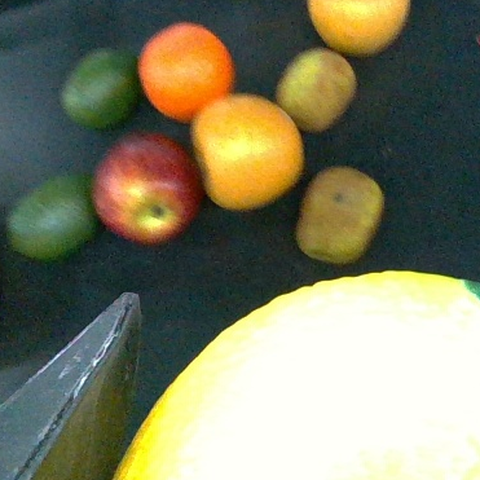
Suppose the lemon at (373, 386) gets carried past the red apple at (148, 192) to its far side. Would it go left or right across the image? left
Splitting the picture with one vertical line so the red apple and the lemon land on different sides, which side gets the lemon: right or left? right
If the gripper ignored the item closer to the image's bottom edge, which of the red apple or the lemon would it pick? the red apple
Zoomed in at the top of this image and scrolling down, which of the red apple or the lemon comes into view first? the red apple
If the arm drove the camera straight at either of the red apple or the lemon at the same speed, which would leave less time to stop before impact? the lemon
